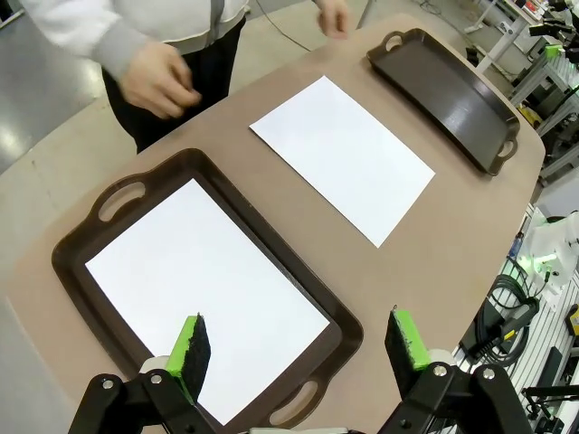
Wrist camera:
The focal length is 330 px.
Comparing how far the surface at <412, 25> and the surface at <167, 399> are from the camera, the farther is the surface at <412, 25>.
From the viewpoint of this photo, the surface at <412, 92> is 65.5 centimetres away.
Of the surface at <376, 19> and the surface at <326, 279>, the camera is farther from the surface at <376, 19>.
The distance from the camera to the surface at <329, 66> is 63.7 centimetres.
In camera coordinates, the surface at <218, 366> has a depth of 40.0 centimetres.
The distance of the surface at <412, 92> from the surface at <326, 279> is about 47.0 centimetres.
